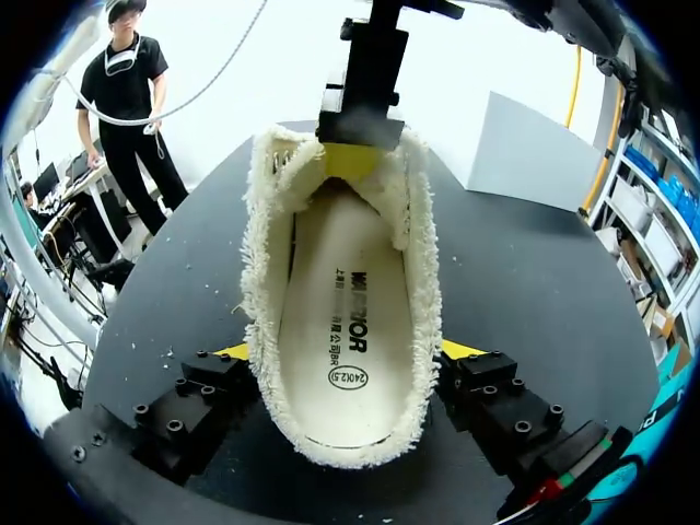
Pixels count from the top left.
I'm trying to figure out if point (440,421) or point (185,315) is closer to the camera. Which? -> point (440,421)
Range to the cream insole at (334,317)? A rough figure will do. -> 10 centimetres
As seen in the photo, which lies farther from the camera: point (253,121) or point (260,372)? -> point (253,121)
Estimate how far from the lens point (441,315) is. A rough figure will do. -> 14 centimetres
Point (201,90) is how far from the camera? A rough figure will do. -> 97 centimetres
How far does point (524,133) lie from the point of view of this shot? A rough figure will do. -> 20 centimetres
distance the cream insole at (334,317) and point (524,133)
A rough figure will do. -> 31 centimetres
